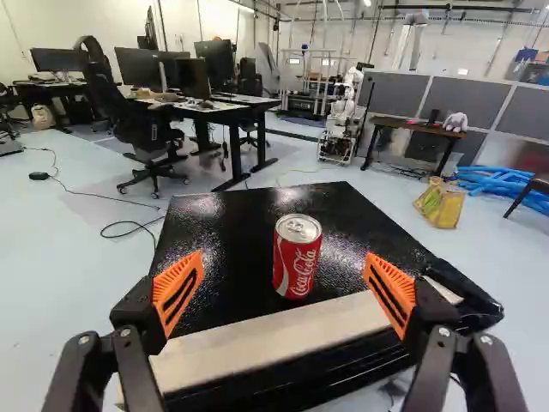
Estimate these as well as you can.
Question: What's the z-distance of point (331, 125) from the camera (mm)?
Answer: 2886 millimetres

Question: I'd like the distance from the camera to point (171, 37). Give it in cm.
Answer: 480.6 centimetres

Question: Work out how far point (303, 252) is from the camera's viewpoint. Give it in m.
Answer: 0.229 metres

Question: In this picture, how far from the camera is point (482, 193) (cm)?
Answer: 252.7 centimetres

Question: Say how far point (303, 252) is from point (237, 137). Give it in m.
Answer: 2.033 metres

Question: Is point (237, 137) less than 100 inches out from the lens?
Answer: yes

